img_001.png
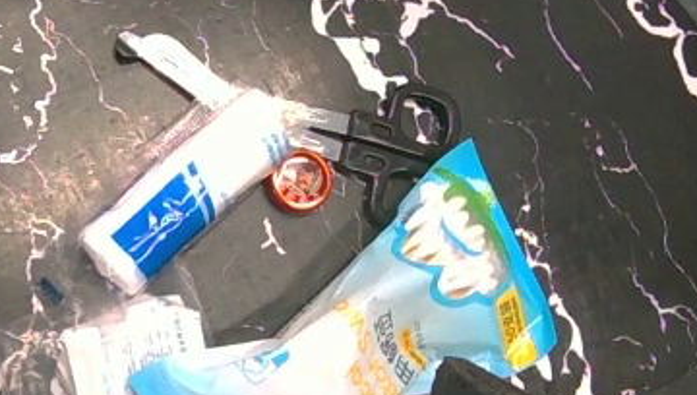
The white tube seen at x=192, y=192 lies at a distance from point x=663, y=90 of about 229mm.
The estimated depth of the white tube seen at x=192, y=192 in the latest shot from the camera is 293mm.
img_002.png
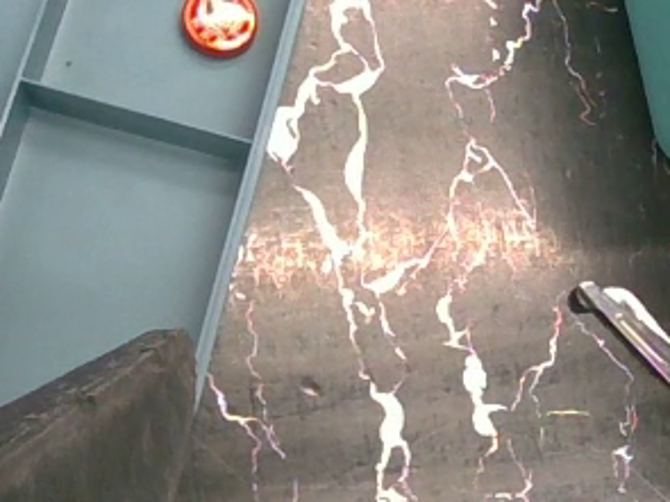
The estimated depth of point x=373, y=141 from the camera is 364mm.
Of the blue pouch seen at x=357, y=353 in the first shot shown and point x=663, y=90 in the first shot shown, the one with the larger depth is point x=663, y=90 in the first shot shown.
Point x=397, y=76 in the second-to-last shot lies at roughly 365mm from the camera.
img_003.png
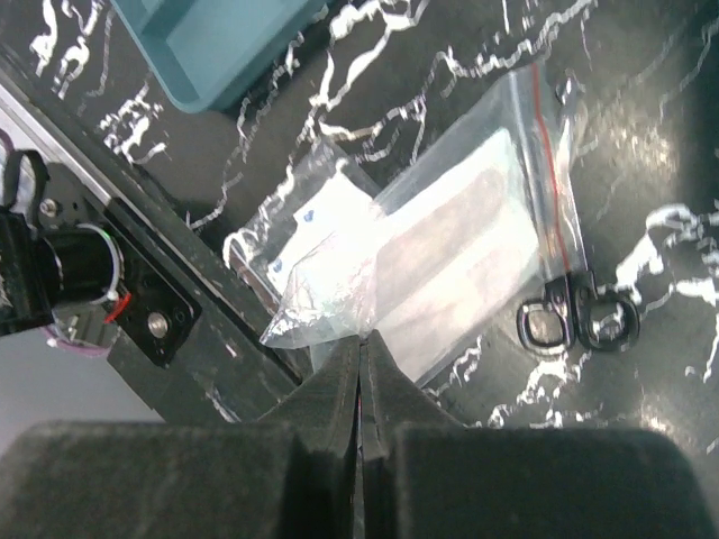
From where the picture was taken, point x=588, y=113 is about 250mm away.
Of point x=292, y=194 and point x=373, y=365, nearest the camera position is point x=373, y=365.
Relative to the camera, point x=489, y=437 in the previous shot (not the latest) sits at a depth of 349mm.
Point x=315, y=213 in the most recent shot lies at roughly 312mm from the camera.
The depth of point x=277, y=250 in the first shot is 334mm.
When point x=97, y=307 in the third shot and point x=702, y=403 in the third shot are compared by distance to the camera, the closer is point x=702, y=403 in the third shot.
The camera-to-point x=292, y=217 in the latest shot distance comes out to 334mm.
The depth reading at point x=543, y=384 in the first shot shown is 364mm.
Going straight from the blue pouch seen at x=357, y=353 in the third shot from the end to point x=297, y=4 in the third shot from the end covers 148mm.
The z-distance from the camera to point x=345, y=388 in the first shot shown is 291mm.
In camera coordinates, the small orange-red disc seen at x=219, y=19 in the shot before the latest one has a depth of 356mm.
